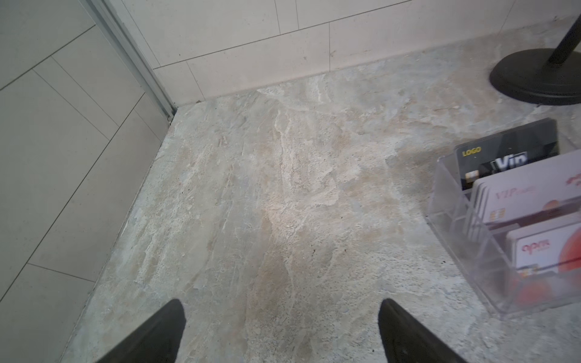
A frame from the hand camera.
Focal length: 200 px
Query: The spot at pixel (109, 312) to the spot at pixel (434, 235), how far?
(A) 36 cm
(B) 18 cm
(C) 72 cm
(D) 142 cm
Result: (A) 36 cm
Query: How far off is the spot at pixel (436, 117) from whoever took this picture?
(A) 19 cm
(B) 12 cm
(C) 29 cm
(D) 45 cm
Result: (C) 29 cm
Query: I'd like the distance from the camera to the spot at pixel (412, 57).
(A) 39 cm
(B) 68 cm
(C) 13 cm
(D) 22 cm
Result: (A) 39 cm
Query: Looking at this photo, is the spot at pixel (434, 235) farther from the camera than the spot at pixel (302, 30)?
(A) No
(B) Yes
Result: (A) No
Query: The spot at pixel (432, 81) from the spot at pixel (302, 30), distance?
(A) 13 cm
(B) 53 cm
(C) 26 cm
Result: (C) 26 cm
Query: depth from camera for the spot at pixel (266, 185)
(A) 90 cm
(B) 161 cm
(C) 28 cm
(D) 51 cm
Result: (C) 28 cm
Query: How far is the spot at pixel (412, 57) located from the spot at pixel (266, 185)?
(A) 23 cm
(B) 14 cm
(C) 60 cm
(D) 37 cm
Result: (D) 37 cm
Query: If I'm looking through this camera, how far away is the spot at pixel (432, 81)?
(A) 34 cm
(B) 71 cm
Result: (A) 34 cm
